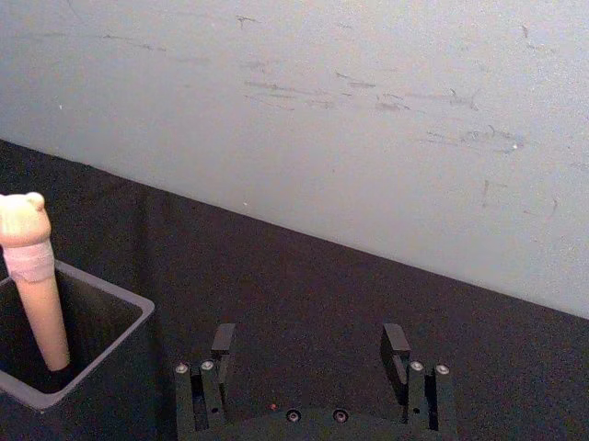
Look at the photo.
Query: closest to cam between point (396, 413) and point (573, 231)? Answer in a sentence.
Result: It looks like point (396, 413) is nearer.
Query: closest to cam between point (215, 405) and point (297, 202)? Answer in a sentence.
Result: It looks like point (215, 405) is nearer.
Query: closest to cam between point (28, 275) and point (479, 390)? Answer in a sentence.
Result: It looks like point (28, 275) is nearer.
Query: the depth at point (422, 172) (inches)? Tell me briefly.
Result: Estimated at 14.4 in.
Query: Tell me how far it is between point (573, 231) and point (297, 202). Give it in inches. Answer in a sentence.
Result: My estimate is 11.0 in.
Query: Based on this photo, what's the distance between point (215, 405) and point (28, 275) (inches)? Tell me briefly.
Result: About 3.8 in, straight-line.
